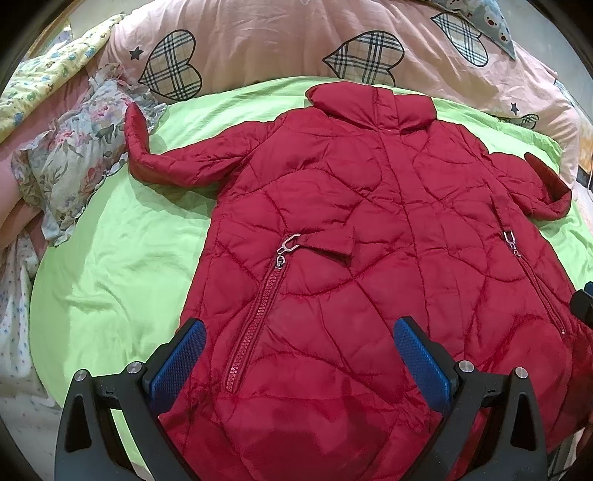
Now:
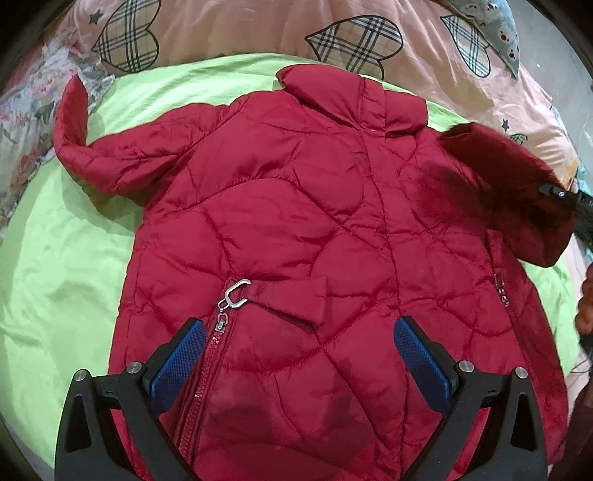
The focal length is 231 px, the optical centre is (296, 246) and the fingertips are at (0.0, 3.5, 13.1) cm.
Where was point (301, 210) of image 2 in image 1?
[334, 188]
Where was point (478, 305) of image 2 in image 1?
[489, 256]
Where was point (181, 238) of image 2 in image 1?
[249, 209]
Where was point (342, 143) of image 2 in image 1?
[361, 141]
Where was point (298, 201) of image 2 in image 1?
[331, 182]
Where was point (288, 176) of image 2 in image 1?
[323, 167]
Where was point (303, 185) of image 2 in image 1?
[334, 172]
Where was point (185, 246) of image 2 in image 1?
[253, 214]
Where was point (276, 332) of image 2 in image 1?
[320, 266]
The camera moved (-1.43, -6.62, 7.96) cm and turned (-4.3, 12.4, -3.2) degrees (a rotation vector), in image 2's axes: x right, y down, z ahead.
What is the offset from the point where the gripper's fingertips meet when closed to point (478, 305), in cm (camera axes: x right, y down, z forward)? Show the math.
In image 1: (489, 256)
Lens distortion: noticeable, but triangulation still works here
Without the rotation = (489, 256) rotated by (4.3, -12.4, 3.2) degrees = (416, 246)
Shift in x = 416 − 478 = -62 px
Pixels from centre = 416 − 296 = 120 px
Depth = (focal length × move right − pixels from centre × move ahead) / shift = (231 × (-1.43) − 120 × 7.96) / (-62) = (-330.33 − 955.2) / (-62) = -1285.53 / (-62) = 20.7 cm
Right of the camera ≈ 22.2 cm
Down from the camera ≈ 7.2 cm
Offset = (right, down, depth) − fingertips = (22.2, 7.2, 20.7) − (0.0, 3.5, 13.1) = (22.2, 3.7, 7.6) cm
Would the fingertips close on that exact spot? no
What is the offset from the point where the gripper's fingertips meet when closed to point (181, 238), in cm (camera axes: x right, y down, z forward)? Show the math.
In image 1: (249, 209)
Lens distortion: small
Without the rotation = (249, 209) rotated by (4.3, -12.4, 3.2) degrees = (195, 183)
Shift in y = 183 − 238 = -55 px
Pixels from centre = 183 − 246 = -63 px
Depth = (focal length × move down − pixels from centre × move ahead) / shift = (231 × (-6.62) − (-63) × 7.96) / (-55) = (-1529.22 − (-501.48)) / (-55) = -1027.74 / (-55) = 18.7 cm
Right of the camera ≈ -10.2 cm
Down from the camera ≈ -0.7 cm
Offset = (right, down, depth) − fingertips = (-10.2, -0.7, 18.7) − (0.0, 3.5, 13.1) = (-10.2, -4.2, 5.6) cm
Would the fingertips close on that exact spot? no
